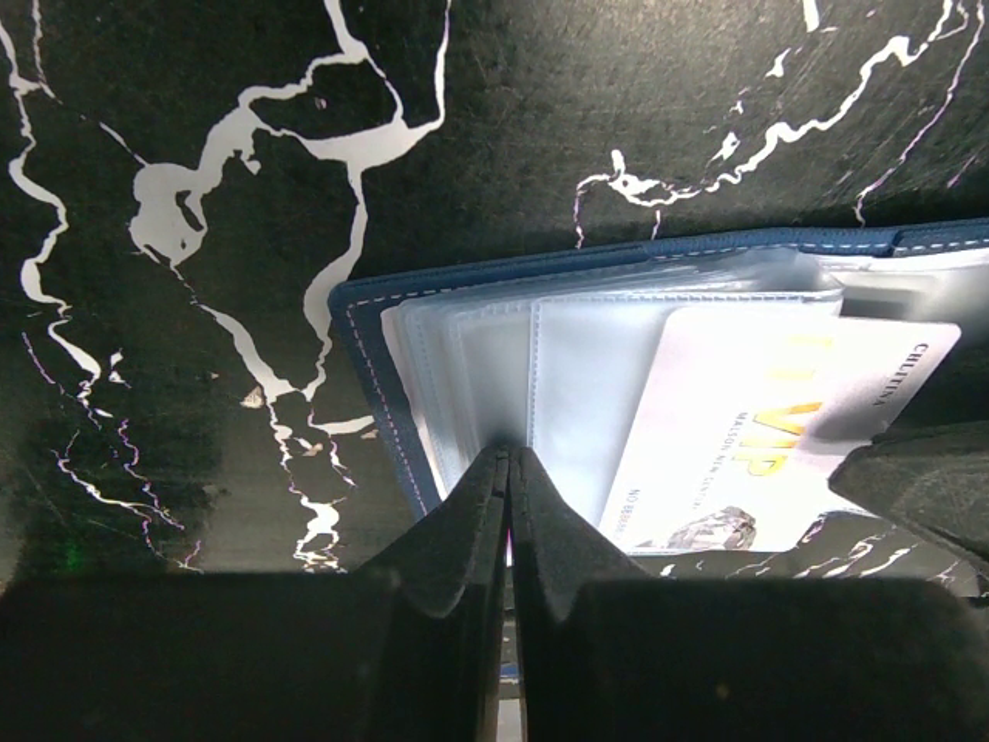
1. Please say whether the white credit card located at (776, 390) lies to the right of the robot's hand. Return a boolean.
True
